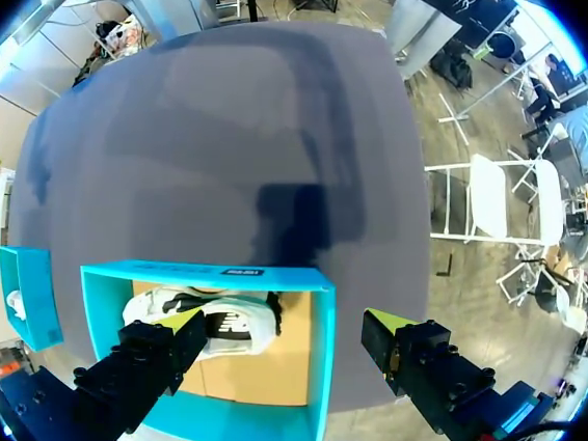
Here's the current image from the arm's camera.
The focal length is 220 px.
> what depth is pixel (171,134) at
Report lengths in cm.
37.9 cm.
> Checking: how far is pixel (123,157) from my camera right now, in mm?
372 mm.
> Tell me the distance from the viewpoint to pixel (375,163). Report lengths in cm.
38.6 cm.
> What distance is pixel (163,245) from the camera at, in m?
0.357 m.
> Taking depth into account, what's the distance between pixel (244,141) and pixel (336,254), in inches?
10.3 in.
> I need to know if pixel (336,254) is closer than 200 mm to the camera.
No.
